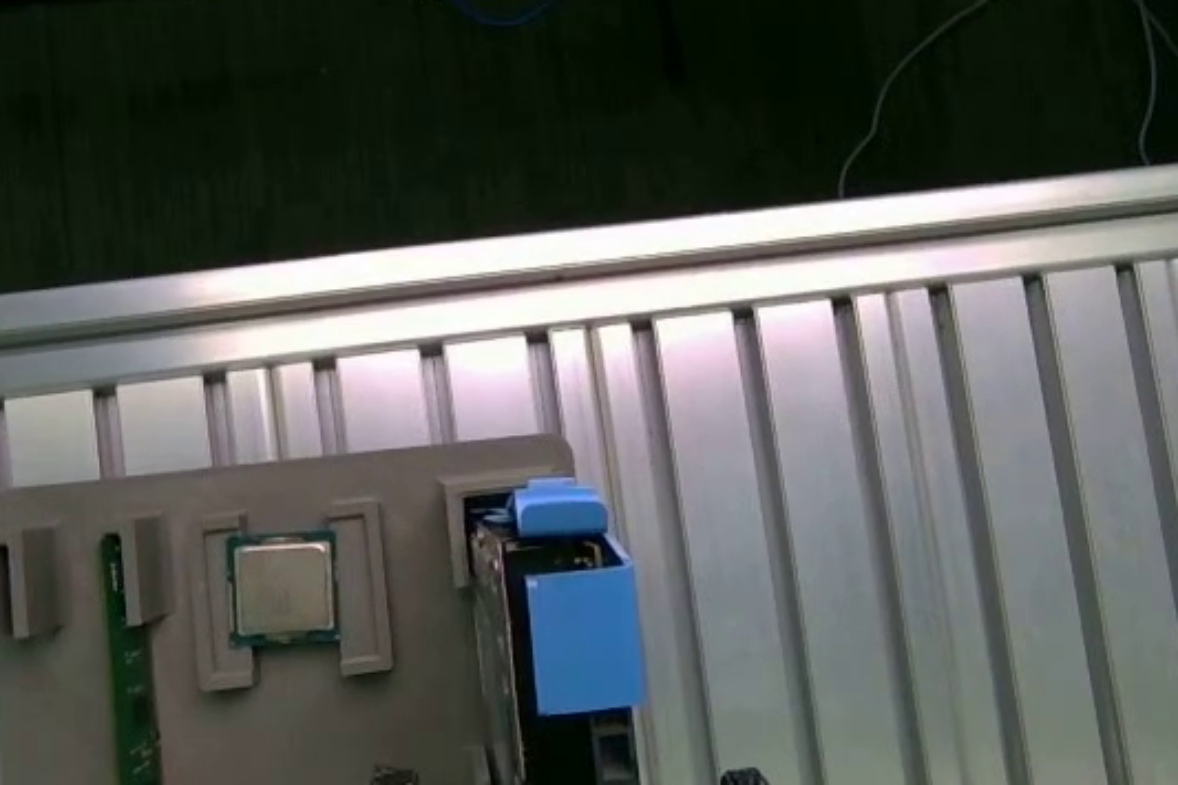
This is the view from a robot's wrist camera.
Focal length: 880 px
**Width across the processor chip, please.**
35 mm.

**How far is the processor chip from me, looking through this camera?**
292 mm.

